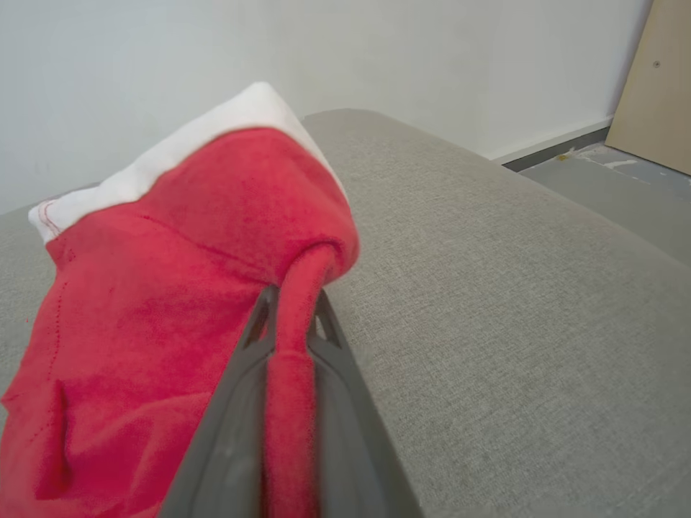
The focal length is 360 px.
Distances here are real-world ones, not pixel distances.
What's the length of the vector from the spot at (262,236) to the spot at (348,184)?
0.22 meters

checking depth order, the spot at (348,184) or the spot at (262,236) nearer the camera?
the spot at (262,236)

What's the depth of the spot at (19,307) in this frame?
0.22 meters

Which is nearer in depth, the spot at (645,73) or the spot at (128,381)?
the spot at (128,381)

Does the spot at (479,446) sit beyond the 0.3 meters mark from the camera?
no

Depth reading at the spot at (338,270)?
0.11 meters

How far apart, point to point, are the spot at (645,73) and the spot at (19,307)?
1.25 meters

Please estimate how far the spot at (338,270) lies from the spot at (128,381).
0.09 meters

